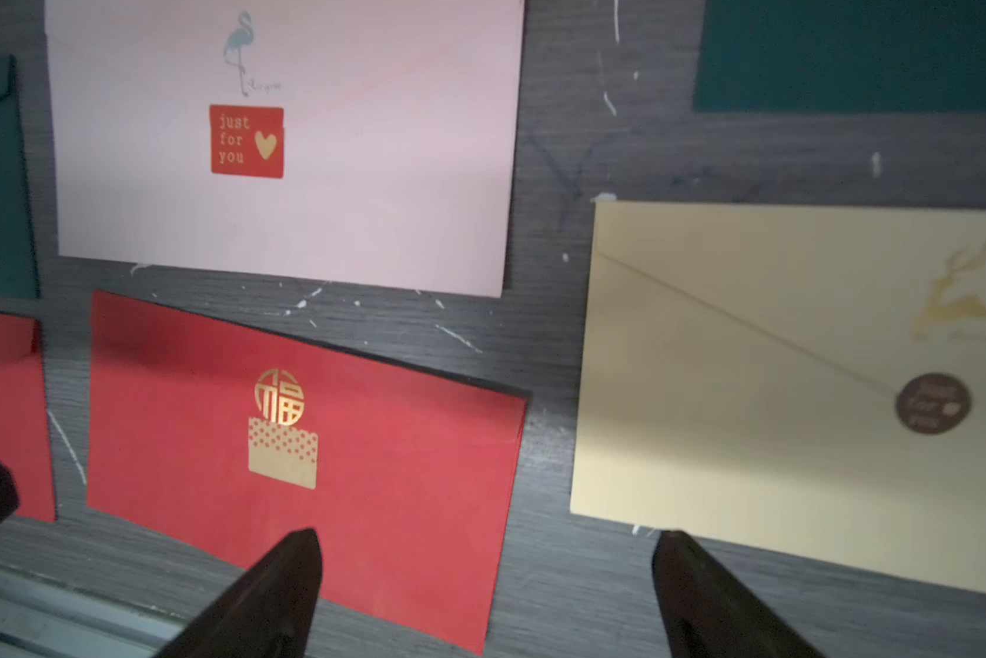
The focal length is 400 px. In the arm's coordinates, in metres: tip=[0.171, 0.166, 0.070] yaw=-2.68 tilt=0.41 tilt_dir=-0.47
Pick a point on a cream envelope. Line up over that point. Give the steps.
Cream envelope: pixel (767, 325)
Going straight down, the gripper lands at: (541, 439)
Offset right in the image ≈ 0.075 m
Offset up in the image ≈ 0.045 m
Image right, in the arm's axes = (cos(yaw), sin(yaw)) = (cos(-2.68), sin(-2.68)) = (-0.895, -0.445)
Image up, in the arm's axes = (-sin(yaw), cos(yaw)) = (0.445, -0.895)
Move = offset right × image right + offset up × image up = 0.075 × (-0.895, -0.445) + 0.045 × (0.445, -0.895) = (-0.047, -0.074) m
Goal = tip + move = (0.171, 0.166) + (-0.047, -0.074) = (0.124, 0.092) m
Distance to move = √((-0.047)² + (-0.074)²) = 0.088 m
Lined up before the move (within 0.02 m)? 0.088 ≥ 0.02, so no
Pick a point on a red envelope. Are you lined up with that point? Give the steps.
Red envelope: pixel (222, 405)
Going straight down, the gripper lands at: (541, 439)
Offset right in the image ≈ -0.152 m
Offset up in the image ≈ 0.000 m
Image right, in the arm's axes = (cos(yaw), sin(yaw)) = (cos(-2.68), sin(-2.68)) = (-0.895, -0.445)
Image up, in the arm's axes = (-sin(yaw), cos(yaw)) = (0.445, -0.895)
Move = offset right × image right + offset up × image up = -0.152 × (-0.895, -0.445) + 0.000 × (0.445, -0.895) = (0.136, 0.068) m
Goal = tip + move = (0.171, 0.166) + (0.136, 0.068) = (0.307, 0.234) m
Distance to move = √(0.136² + 0.068²) = 0.152 m
Lined up (within 0.02 m)? 0.152 ≥ 0.02, so no
